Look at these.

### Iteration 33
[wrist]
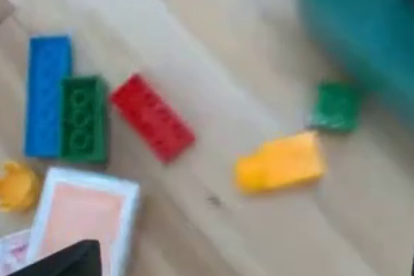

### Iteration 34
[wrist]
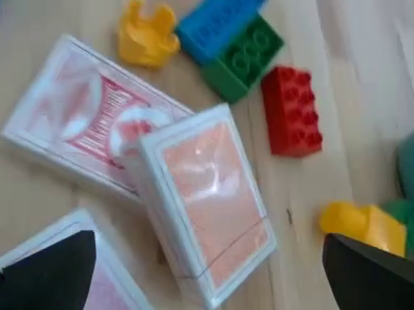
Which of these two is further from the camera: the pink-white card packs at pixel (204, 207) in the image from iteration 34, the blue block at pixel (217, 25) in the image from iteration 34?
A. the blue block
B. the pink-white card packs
A

